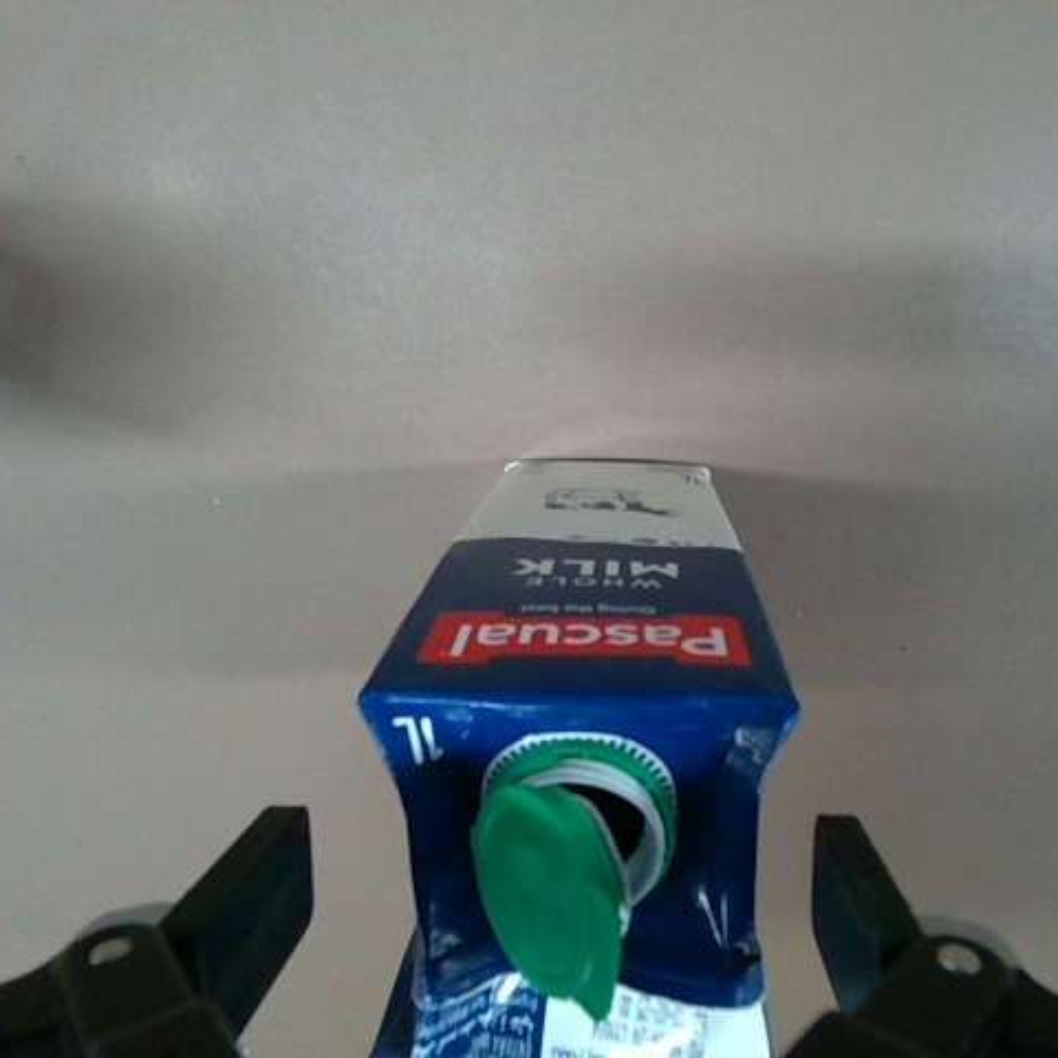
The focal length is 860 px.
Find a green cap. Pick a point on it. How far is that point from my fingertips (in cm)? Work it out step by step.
Where the fingertips would meet: at (563, 861), depth ≈ 16.4 cm
Green cap: at (549, 876), depth ≈ 11.9 cm
Ahead = object depth − fingertip depth = 11.9 − 16.4 = -4.5 cm
Right of the fingertips ≈ 0.1 cm
Down from the fingertips ≈ -1.5 cm
Straight-line distance = √(ahead² + right² + down²) = √((-4.5)² + 0.1² + (-1.5)²) = 4.7 cm
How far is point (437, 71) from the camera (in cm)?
27.8
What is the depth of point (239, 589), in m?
0.330
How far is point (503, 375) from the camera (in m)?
0.306
